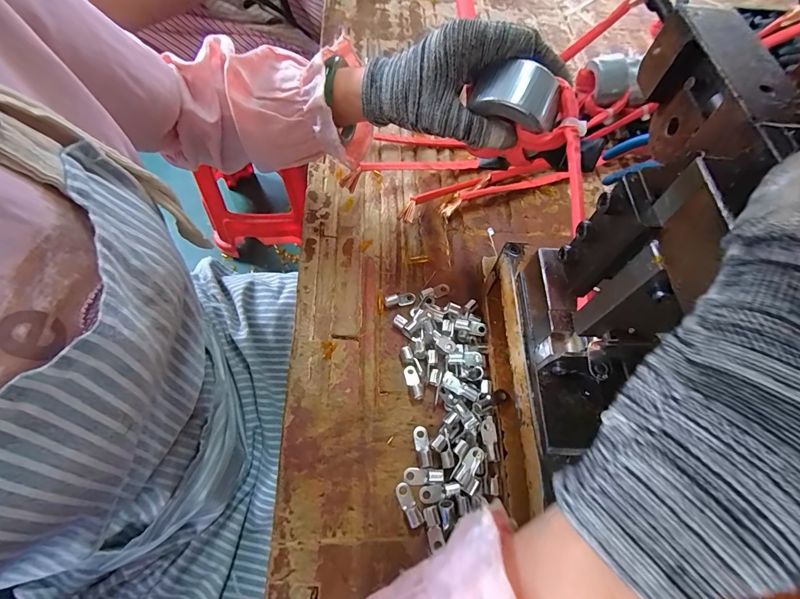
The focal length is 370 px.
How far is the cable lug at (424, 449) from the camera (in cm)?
30.9
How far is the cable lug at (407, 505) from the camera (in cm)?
28.9
